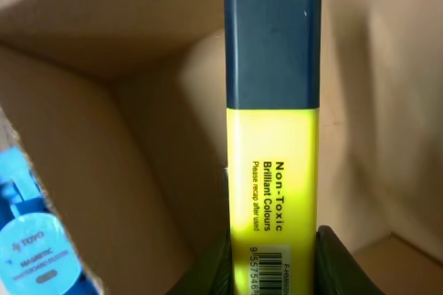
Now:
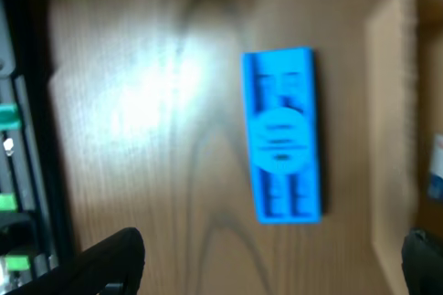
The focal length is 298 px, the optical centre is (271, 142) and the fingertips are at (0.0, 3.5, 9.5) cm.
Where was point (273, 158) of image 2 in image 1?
[36, 281]
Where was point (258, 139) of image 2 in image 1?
[8, 266]
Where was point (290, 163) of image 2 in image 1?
[59, 279]
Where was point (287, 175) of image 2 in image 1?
out of view
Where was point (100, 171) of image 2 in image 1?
out of view
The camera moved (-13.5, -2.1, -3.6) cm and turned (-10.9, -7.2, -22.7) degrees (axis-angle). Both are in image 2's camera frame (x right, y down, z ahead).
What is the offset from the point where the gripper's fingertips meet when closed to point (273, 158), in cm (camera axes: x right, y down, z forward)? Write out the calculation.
In image 1: (36, 281)
Lens distortion: small
With the camera's turn undone = (36, 281) rotated by (10.9, 7.2, 22.7) degrees = (78, 129)
Shift in x = 78 − 273 = -195 px
Pixels from centre = 78 − 271 = -193 px
Depth = (focal length × move right − pixels from centre × move ahead) ÷ shift = (298 × (-13.5) − (-193) × (-3.6)) ÷ (-195) = (-4023 − 694.8) ÷ (-195) = -4717.8 ÷ (-195) = 24.2 cm
Right of the camera = (x − centre x) × depth ÷ focal length = (273 − 271) × 24.2 ÷ 298 = 0.2 cm
Down from the camera = (y − centre y) × depth ÷ focal length = (158 − 142) × 24.2 ÷ 298 = 1.3 cm
Offset = (right, down, depth) − fingertips = (0.2, 1.3, 24.2) − (0.0, 3.5, 9.5) = (0.2, -2.2, 14.7) cm
Between the fingers? no
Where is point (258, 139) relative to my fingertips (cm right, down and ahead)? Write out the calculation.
In image 1: (8, 266)
Lens distortion: small
With the camera's turn undone = (8, 266) rotated by (10.9, 7.2, 22.7) degrees = (60, 108)
Shift in x = 60 − 258 = -198 px
Pixels from centre = 60 − 271 = -211 px
Depth = (focal length × move right − pixels from centre × move ahead) ÷ shift = (298 × (-13.5) − (-211) × (-3.6)) ÷ (-198) = (-4023 − 759.6) ÷ (-198) = -4782.6 ÷ (-198) = 24.2 cm
Right of the camera = (x − centre x) × depth ÷ focal length = (258 − 271) × 24.2 ÷ 298 = -1.1 cm
Down from the camera = (y − centre y) × depth ÷ focal length = (139 − 142) × 24.2 ÷ 298 = -0.2 cm
Offset = (right, down, depth) − fingertips = (-1.1, -0.2, 24.2) − (0.0, 3.5, 9.5) = (-1.1, -3.7, 14.7) cm
Between the fingers? no
